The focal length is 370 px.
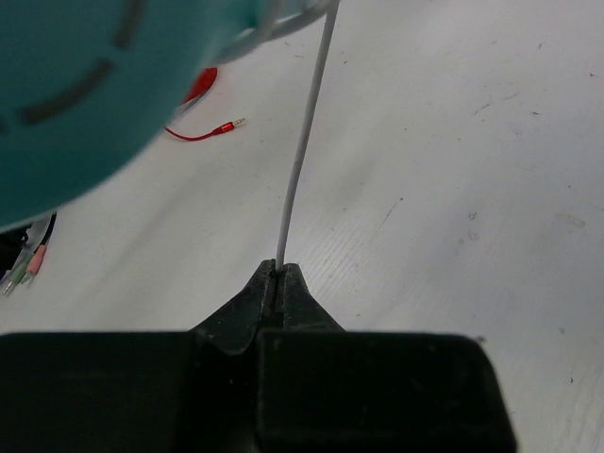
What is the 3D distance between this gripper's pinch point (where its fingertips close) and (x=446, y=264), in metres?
0.121

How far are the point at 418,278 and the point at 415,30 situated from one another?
0.287 meters

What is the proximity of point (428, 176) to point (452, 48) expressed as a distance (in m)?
0.160

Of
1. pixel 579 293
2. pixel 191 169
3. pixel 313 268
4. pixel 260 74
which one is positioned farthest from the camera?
pixel 260 74

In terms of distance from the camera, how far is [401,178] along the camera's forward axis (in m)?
0.273

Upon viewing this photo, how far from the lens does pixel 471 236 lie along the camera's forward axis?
0.228 m

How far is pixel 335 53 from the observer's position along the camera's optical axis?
0.408 m

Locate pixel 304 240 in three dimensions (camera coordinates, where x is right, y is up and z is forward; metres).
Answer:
(0.007, -0.007, 0.271)

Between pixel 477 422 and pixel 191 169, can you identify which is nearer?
pixel 477 422

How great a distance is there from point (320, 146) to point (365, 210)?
0.087 metres

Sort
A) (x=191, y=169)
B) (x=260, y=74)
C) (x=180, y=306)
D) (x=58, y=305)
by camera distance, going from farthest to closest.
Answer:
(x=260, y=74) → (x=191, y=169) → (x=58, y=305) → (x=180, y=306)

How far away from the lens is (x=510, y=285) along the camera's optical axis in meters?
0.203

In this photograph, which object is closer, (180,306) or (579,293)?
(579,293)

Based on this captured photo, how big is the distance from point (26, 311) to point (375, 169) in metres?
0.332

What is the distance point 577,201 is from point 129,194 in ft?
1.244

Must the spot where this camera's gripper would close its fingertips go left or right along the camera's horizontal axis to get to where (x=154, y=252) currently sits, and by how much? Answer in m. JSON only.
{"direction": "left", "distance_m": 0.116}

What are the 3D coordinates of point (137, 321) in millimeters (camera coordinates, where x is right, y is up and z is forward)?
(-120, -70, 281)

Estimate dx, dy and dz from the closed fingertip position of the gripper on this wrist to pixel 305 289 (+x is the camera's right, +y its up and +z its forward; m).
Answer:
(0.009, -0.001, -0.036)

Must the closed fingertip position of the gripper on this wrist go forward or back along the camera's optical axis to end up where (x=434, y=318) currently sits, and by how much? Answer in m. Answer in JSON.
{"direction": "forward", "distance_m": 0.057}

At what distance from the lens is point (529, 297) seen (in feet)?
0.642

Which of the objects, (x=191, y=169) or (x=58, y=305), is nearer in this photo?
(x=58, y=305)

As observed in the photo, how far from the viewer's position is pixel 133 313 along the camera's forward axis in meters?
0.287

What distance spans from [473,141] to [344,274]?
0.139 metres

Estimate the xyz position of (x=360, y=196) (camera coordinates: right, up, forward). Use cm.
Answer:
(4.9, 2.5, 27.6)

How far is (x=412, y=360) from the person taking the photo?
32 mm

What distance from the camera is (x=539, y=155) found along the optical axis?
24.4 cm

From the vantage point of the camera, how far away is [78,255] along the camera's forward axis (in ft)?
1.167
